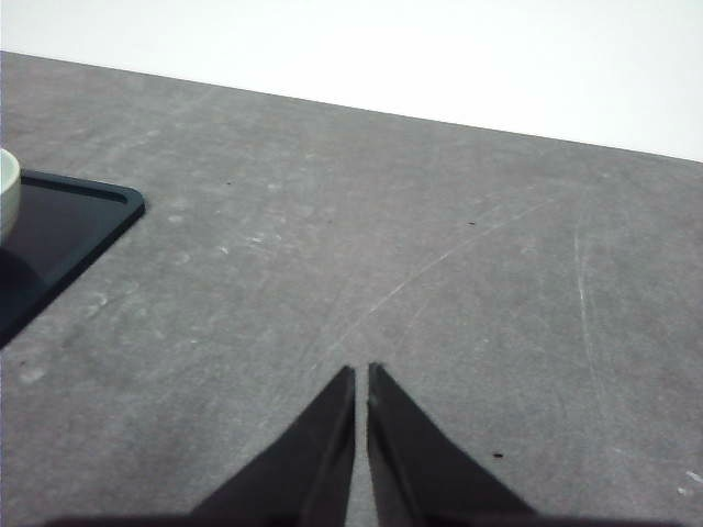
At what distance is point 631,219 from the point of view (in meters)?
0.507

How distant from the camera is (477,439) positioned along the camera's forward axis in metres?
0.257

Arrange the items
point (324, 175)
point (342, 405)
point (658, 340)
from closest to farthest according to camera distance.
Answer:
point (342, 405) → point (658, 340) → point (324, 175)

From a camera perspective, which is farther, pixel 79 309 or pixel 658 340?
pixel 658 340

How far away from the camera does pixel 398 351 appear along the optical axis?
30.2 cm

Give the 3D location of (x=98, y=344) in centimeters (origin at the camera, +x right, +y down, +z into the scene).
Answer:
(-14.5, 4.6, 27.7)

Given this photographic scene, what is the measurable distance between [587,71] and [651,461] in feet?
1.722

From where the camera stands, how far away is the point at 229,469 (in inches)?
8.88

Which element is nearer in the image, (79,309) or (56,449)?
(56,449)

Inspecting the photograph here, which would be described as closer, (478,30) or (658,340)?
(658,340)

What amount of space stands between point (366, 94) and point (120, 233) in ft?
1.377

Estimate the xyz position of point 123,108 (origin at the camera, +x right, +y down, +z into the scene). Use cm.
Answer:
(-27.5, -17.9, 57.9)

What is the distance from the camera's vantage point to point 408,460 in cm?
8.0

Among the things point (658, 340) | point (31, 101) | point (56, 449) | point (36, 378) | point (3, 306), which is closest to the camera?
point (56, 449)

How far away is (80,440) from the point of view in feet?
0.746

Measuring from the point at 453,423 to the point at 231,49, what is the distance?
0.595 meters

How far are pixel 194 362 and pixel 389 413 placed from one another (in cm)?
20.3

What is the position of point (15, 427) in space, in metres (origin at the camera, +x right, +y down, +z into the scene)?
(-0.158, 0.076, 0.228)

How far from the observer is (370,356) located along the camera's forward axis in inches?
11.67

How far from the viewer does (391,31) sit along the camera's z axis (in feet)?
2.082

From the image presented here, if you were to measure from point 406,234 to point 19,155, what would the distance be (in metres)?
0.354

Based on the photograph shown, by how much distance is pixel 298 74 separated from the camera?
67.7 cm

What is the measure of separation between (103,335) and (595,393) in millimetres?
287
